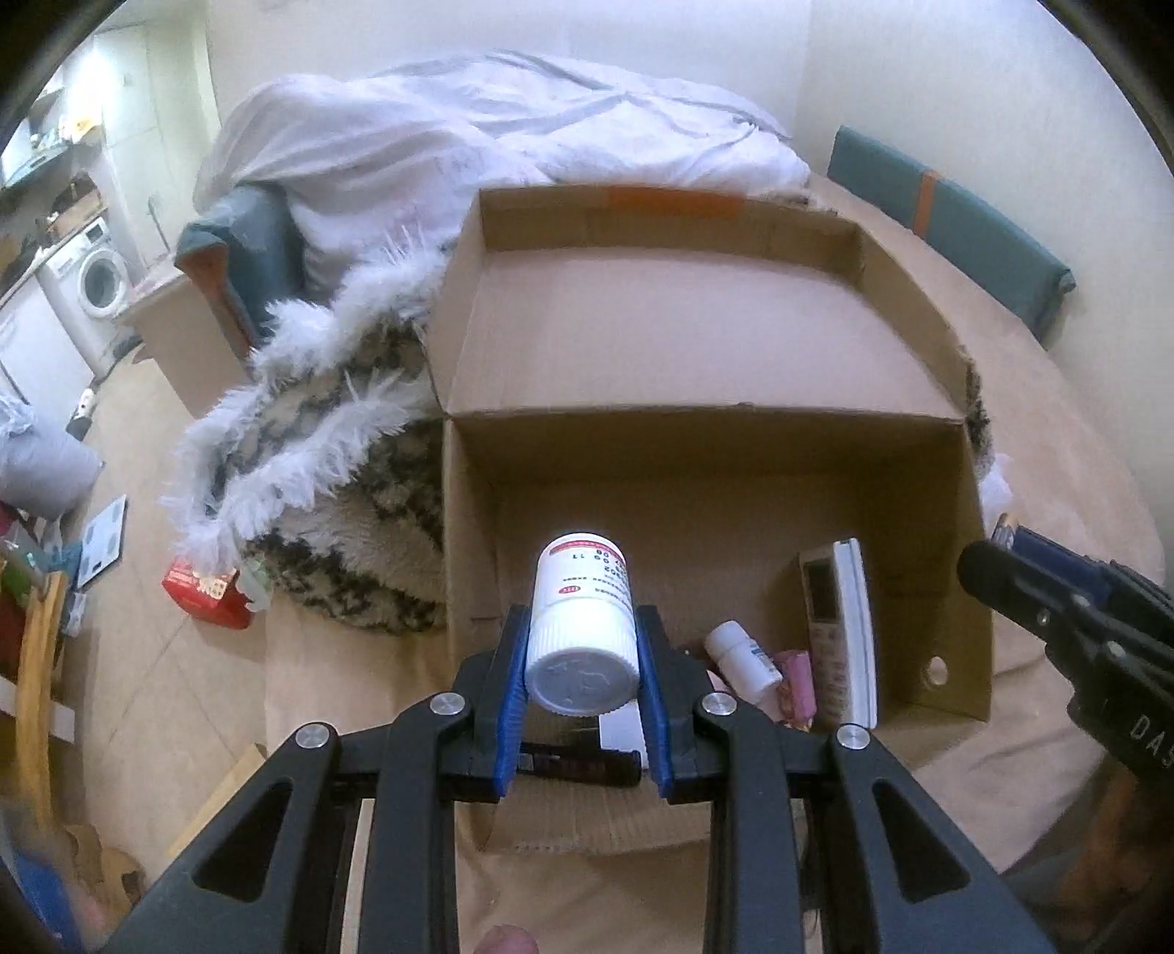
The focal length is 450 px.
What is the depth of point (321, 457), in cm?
23.3
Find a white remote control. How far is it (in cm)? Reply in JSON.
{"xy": [841, 632], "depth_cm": 22.7}
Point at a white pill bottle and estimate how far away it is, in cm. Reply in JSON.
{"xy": [584, 621], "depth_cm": 9.8}
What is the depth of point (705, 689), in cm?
8.4
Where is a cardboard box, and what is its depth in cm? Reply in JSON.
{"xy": [969, 514], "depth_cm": 19.2}
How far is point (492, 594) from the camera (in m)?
0.241
